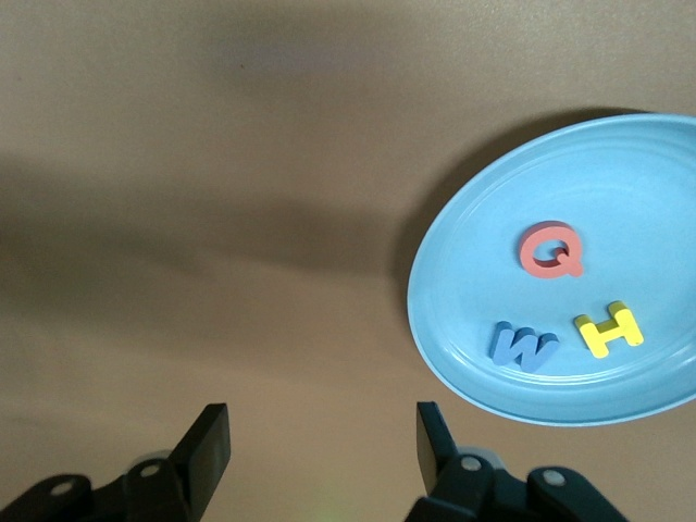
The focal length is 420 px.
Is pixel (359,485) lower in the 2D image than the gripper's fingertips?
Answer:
Yes.
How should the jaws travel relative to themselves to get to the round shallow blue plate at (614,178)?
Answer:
14.5 centimeters right, then 9.6 centimeters up, then 5.8 centimeters forward.
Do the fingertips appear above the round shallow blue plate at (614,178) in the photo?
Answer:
No.
